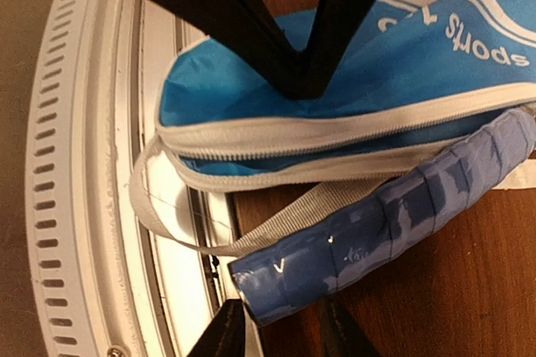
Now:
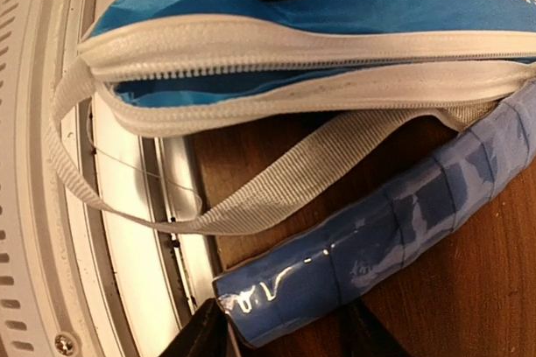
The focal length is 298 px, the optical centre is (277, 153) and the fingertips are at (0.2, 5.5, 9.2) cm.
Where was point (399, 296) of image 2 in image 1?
[388, 315]
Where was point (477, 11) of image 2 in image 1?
[459, 80]
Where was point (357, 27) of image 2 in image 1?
[358, 109]
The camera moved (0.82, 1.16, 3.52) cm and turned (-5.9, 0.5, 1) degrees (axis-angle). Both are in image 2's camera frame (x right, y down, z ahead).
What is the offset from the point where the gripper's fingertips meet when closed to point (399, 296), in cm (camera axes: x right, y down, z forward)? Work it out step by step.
In image 1: (388, 315)
Lens distortion: too large to triangulate
Estimated depth: about 9.7 cm
Right of the camera: about 4.6 cm
Down from the camera: about 5.4 cm
Offset = (right, down, depth) - fingertips = (4.6, 5.4, 9.7) - (0.2, 5.5, 9.2) = (4.4, -0.1, 0.5) cm
Would the fingertips close on that exact spot? maybe
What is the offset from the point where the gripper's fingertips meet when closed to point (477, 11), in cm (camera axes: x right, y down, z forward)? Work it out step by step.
In image 1: (459, 80)
Lens distortion: too large to triangulate
Estimated depth: about 9.2 cm
Right of the camera: about 8.1 cm
Down from the camera: about -5.7 cm
Offset = (right, down, depth) - fingertips = (8.1, -5.7, 9.2) - (0.2, 5.5, 9.2) = (7.9, -11.2, 0.0) cm
Would the fingertips close on that exact spot? no
